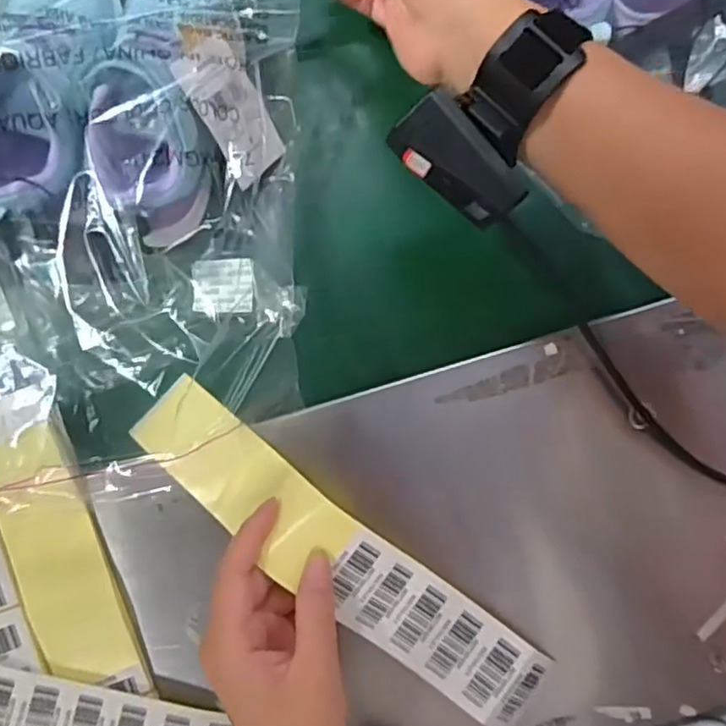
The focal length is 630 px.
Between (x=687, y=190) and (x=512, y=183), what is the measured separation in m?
0.076

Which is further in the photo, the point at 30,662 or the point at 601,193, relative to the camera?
the point at 30,662

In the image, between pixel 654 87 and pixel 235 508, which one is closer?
pixel 654 87

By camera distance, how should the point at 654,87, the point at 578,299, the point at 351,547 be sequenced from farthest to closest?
the point at 578,299, the point at 351,547, the point at 654,87

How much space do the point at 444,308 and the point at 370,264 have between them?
0.058 meters

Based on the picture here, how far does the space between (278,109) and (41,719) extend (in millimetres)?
392

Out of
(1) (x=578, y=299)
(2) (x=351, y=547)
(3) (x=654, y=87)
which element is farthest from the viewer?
(1) (x=578, y=299)

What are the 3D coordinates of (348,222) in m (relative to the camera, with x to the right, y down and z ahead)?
(-0.010, -0.092, 0.411)

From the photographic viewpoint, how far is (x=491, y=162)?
12.14 inches

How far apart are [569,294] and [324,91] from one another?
0.687 feet

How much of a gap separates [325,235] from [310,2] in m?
0.159

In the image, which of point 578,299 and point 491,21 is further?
point 578,299

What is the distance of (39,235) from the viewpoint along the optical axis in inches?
13.41

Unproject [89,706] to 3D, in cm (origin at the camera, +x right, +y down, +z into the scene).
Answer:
(-15.7, 19.6, 35.2)

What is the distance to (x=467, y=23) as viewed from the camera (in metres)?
0.301

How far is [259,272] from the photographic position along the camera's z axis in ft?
1.307

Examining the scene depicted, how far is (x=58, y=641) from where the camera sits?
35.7 cm

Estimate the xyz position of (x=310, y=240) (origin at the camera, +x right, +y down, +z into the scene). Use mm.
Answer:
(-34, -79, 404)

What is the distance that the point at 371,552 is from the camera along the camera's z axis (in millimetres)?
340

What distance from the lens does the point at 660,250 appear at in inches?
11.84

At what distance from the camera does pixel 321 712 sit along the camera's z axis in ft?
1.009

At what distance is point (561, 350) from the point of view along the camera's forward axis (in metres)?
0.385
